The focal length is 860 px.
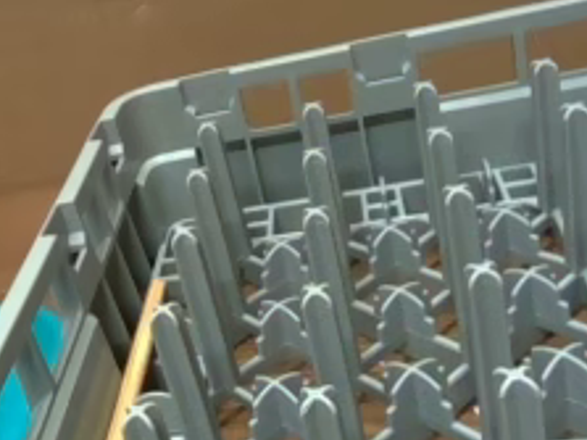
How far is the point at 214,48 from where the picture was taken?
0.59m

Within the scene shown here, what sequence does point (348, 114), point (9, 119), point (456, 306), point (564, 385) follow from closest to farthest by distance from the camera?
point (564, 385)
point (456, 306)
point (348, 114)
point (9, 119)

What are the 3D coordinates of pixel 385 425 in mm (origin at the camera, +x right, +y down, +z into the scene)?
(34, 79, 346)

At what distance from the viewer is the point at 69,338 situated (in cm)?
34.1

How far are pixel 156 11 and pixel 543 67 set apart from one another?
0.26 meters

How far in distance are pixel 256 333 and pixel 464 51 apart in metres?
0.20

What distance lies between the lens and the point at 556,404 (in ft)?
1.06

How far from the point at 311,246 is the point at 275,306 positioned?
3.3cm

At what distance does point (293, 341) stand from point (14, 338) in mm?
140

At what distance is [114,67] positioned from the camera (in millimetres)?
597

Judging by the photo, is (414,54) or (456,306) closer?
(456,306)

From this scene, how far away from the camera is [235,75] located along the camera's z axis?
467 mm

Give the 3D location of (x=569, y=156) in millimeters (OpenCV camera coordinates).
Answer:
(122, -29, 419)

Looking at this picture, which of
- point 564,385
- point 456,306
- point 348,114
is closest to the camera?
point 564,385

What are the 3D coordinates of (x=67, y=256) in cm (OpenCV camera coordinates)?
(-9.8, 1.6, 35.9)

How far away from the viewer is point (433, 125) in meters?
0.47

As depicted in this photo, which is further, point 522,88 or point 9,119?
point 9,119

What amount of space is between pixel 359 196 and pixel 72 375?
0.704 feet

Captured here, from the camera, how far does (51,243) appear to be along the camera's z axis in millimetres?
335

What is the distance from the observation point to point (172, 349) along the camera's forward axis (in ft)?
1.01

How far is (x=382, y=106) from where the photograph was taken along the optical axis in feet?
1.55

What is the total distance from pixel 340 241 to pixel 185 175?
115 millimetres
